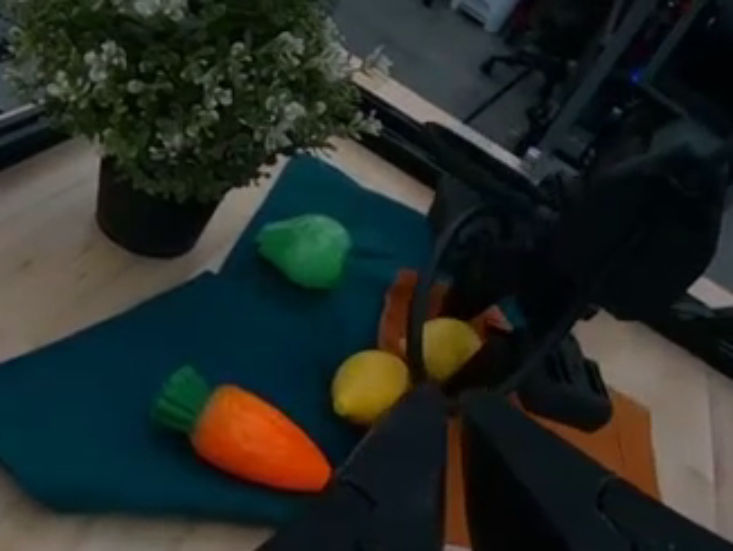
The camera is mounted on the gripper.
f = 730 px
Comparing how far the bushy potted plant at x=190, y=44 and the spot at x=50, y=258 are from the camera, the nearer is the bushy potted plant at x=190, y=44.
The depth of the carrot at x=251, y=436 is 343mm.
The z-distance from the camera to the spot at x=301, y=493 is 357mm.
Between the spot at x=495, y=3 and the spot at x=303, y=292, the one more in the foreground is the spot at x=303, y=292.
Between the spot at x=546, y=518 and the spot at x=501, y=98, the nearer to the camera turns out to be the spot at x=546, y=518.
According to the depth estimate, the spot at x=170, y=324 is 413mm from the camera.
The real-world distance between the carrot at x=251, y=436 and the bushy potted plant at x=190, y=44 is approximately 184mm.
